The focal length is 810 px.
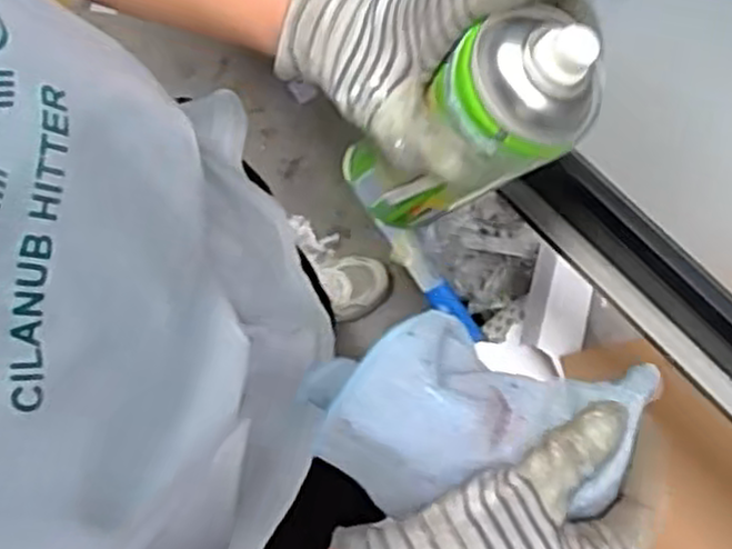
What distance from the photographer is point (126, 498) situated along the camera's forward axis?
32.6 cm

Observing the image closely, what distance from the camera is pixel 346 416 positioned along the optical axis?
0.383m

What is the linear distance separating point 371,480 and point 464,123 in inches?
7.31

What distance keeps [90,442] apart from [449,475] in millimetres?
145

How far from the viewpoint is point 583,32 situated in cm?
29.3

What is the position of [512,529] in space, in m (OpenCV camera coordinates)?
(0.062, 0.101, 0.333)

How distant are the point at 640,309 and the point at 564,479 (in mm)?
187

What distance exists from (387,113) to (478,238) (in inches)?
20.42

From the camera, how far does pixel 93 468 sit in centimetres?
31.4

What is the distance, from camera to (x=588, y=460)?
0.341m

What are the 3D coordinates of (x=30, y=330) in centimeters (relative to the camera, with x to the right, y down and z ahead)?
(-10.8, 1.6, 29.9)

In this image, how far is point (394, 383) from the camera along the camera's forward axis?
35.9cm

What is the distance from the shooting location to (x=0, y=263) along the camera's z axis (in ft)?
0.944

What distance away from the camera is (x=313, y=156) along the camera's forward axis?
1538 mm

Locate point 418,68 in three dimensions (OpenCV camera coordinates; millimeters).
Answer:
(24, -89, 337)

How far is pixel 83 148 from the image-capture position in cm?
31.2

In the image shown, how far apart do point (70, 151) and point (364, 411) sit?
6.37 inches
